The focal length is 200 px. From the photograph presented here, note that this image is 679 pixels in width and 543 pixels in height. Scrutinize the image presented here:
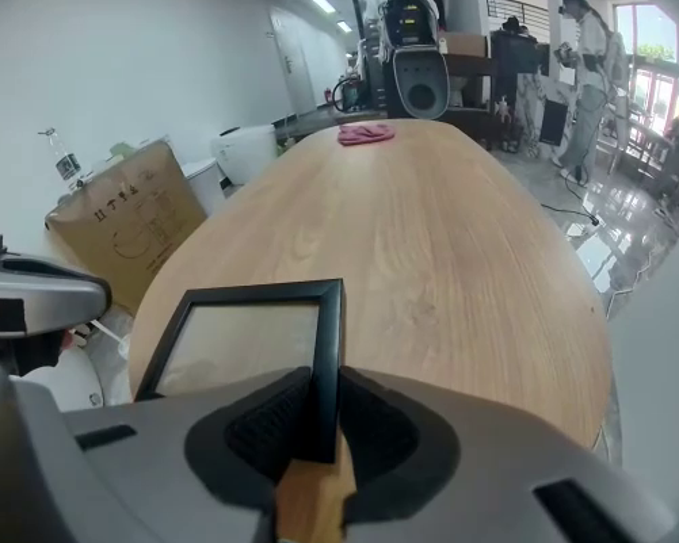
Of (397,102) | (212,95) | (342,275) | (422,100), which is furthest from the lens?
(212,95)

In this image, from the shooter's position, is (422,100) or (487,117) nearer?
(422,100)

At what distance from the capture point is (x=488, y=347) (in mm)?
110

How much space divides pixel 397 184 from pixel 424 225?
101 millimetres

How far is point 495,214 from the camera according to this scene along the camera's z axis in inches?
7.71

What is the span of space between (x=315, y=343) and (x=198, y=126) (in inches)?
86.55

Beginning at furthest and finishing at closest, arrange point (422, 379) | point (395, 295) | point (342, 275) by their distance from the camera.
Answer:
point (342, 275)
point (395, 295)
point (422, 379)

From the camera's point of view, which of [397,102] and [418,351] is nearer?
[418,351]

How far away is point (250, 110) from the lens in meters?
1.910

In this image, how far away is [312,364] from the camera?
11.7 cm

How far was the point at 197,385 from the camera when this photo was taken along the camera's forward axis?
0.373 ft

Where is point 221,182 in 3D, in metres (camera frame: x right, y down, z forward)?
(-1.164, -0.901, 1.749)

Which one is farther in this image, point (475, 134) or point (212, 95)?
point (475, 134)

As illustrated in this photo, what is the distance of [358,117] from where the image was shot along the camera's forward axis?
6.516 feet

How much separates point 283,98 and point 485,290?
12.079 ft

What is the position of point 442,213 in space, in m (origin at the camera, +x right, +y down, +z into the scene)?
(0.113, -0.063, 0.209)

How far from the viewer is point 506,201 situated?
0.212 meters

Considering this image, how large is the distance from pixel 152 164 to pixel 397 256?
0.951 m

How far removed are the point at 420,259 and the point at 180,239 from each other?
95.0 cm

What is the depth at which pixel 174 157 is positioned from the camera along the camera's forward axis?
25.25 inches

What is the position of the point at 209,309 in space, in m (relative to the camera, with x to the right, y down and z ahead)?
(-0.102, 0.030, 0.142)

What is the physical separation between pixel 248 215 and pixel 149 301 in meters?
0.174

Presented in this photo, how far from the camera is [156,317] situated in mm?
165
